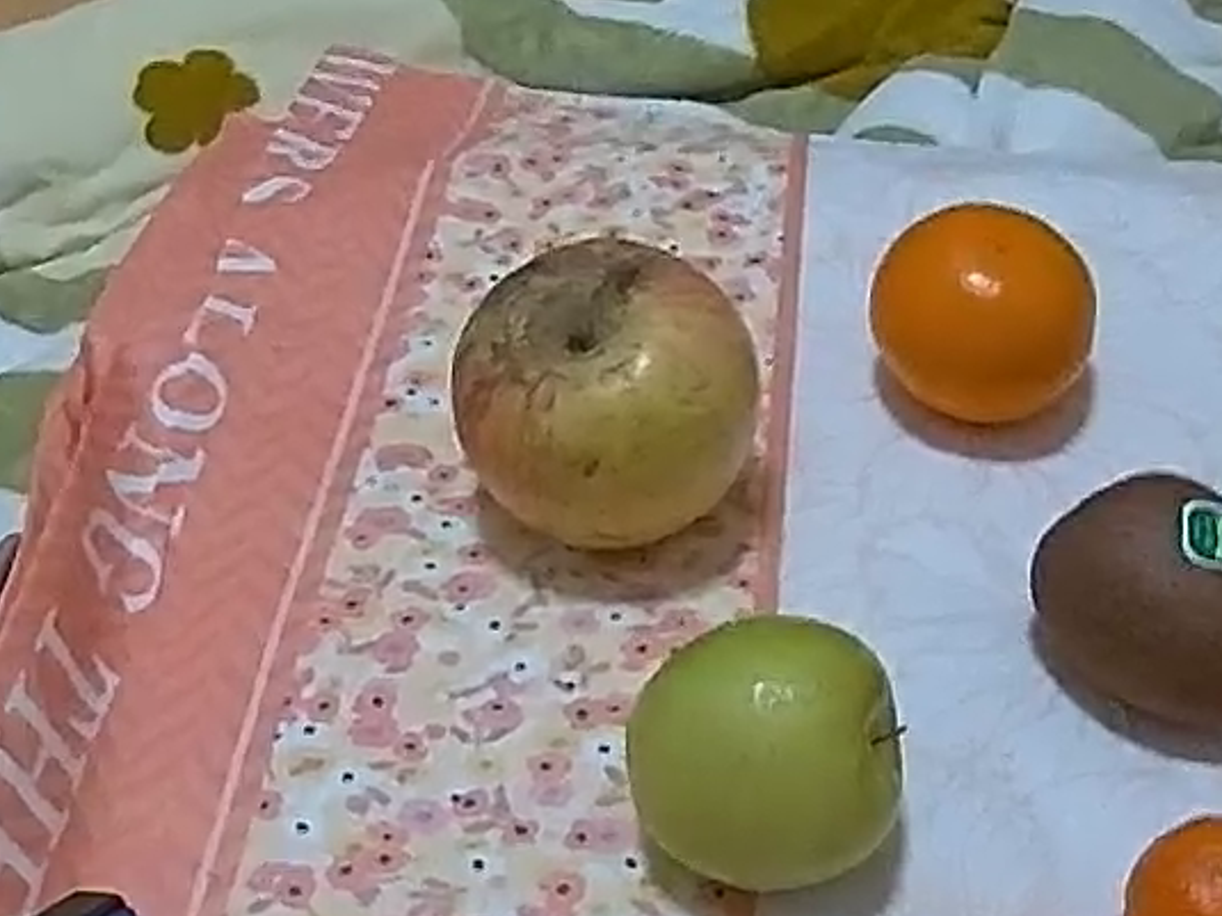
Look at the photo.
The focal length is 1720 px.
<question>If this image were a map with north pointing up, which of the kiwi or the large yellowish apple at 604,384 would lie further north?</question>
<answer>the large yellowish apple</answer>
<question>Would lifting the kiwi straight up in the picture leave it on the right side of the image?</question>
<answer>yes</answer>
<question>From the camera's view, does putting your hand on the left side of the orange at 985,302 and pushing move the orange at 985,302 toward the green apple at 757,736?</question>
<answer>no</answer>
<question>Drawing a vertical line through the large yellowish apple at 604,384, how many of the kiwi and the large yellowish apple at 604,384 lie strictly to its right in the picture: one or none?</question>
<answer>one</answer>
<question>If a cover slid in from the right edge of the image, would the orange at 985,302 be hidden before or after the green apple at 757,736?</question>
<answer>before</answer>
